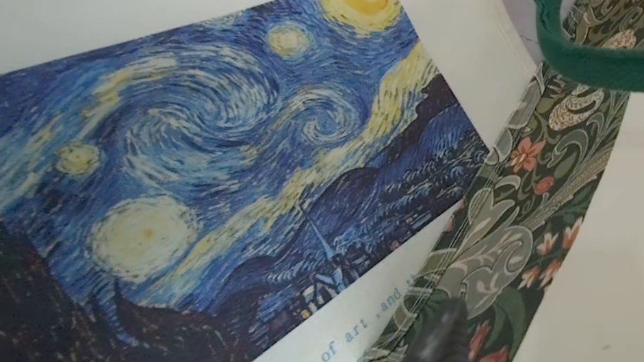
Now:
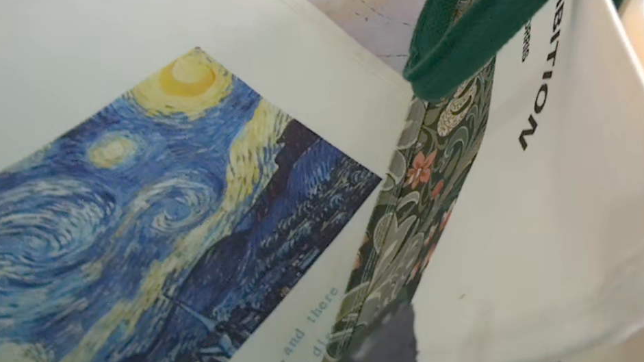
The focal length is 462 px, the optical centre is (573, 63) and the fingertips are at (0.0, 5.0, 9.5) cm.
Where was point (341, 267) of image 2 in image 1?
[438, 230]
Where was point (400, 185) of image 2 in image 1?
[502, 164]
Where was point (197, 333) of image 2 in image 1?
[318, 257]
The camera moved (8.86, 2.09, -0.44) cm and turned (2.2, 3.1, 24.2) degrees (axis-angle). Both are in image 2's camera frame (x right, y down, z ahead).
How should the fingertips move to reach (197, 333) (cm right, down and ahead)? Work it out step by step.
Same point in image 1: (318, 257)
Lens distortion: small
With the camera's turn undone = (318, 257) rotated by (-2.2, -3.1, -24.2) degrees = (391, 381)
Shift in x = 391 - 197 = 194 px
Pixels from centre = 391 - 573 = -182 px
Depth = (focal length * move right - pixels from centre * move ahead) / shift = (462 * 8.86 - (-182) * (-0.44)) / 194 = (4093.32 - 80.08) / 194 = 4013.24 / 194 = 20.7 cm
Right of the camera ~ -16.9 cm
Down from the camera ~ 11.4 cm
Offset = (right, down, depth) - fingertips = (-16.9, 11.4, 20.7) - (0.0, 5.0, 9.5) = (-16.9, 6.4, 11.2) cm
Between the fingers? no
